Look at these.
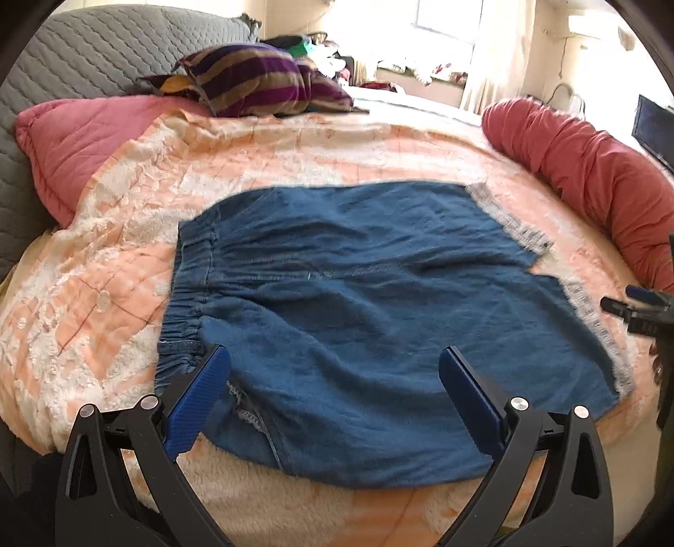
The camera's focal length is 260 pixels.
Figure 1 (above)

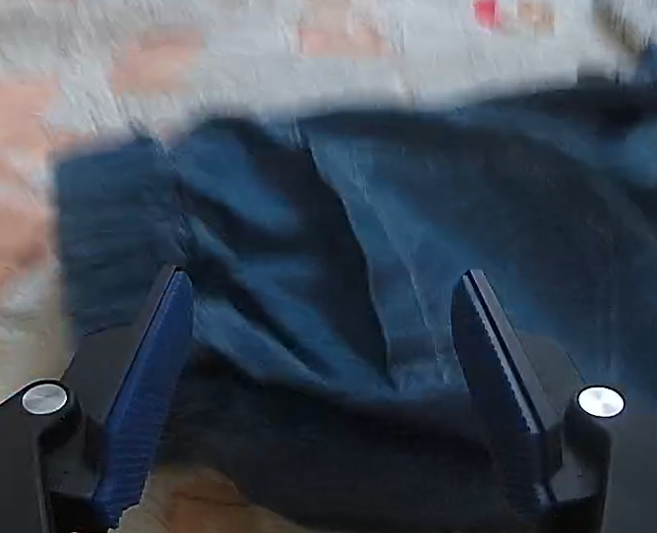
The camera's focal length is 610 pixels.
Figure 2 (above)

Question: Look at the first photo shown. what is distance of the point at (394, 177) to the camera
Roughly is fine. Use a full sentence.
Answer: The camera is separated from the point at (394, 177) by 16 inches.

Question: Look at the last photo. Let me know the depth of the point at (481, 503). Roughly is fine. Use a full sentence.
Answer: The point at (481, 503) lies at roughly 6 inches from the camera.

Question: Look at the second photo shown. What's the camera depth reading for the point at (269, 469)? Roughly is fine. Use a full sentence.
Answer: The estimated depth of the point at (269, 469) from the camera is 6 inches.

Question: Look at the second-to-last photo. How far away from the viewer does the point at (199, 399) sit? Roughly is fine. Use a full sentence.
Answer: From the lens, the point at (199, 399) is about 3 inches away.

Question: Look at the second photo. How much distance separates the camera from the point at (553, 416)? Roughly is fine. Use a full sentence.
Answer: In camera coordinates, the point at (553, 416) has a depth of 3 inches.

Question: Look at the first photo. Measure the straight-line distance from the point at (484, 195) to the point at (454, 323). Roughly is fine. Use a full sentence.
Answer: The distance of the point at (484, 195) from the point at (454, 323) is about 14 inches.

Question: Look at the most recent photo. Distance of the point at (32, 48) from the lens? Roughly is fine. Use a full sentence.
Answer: The photo places the point at (32, 48) at a depth of 11 inches.

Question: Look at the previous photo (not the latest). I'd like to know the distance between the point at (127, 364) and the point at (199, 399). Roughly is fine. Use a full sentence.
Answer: The segment joining the point at (127, 364) and the point at (199, 399) has a length of 5 inches.

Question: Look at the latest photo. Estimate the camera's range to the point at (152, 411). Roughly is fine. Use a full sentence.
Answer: The distance between the camera and the point at (152, 411) comes out to 4 inches.

